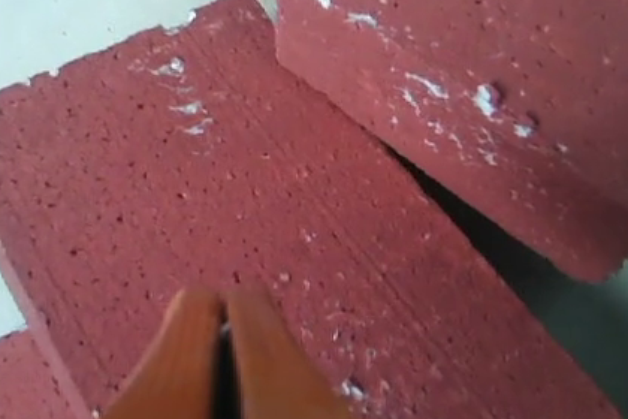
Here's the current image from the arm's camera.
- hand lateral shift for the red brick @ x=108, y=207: left: 3.1 cm
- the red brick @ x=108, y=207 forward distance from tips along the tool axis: 8.4 cm
